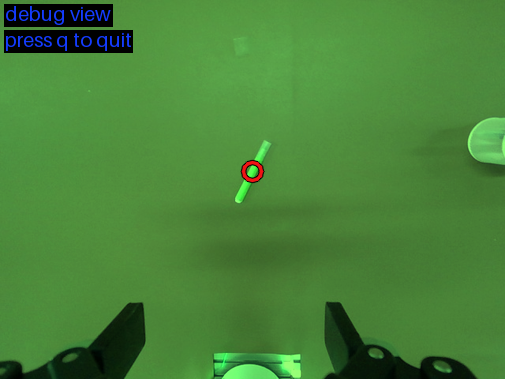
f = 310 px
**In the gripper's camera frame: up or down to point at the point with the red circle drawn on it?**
up

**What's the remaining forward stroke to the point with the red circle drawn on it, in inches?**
about 17.1 inches

